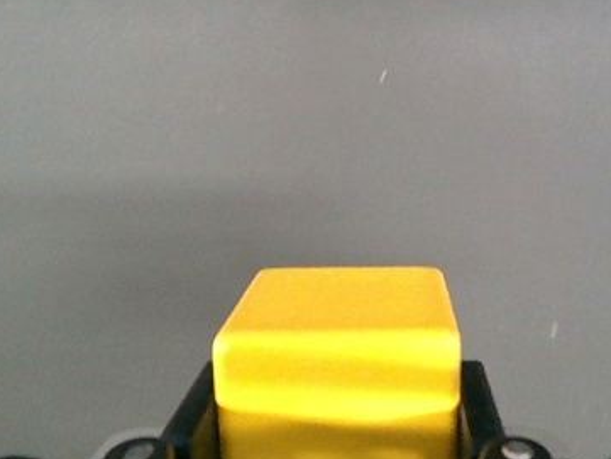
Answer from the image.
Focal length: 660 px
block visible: yes
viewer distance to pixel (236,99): 48.1cm
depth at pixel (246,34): 46.7cm
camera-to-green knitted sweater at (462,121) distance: not in view
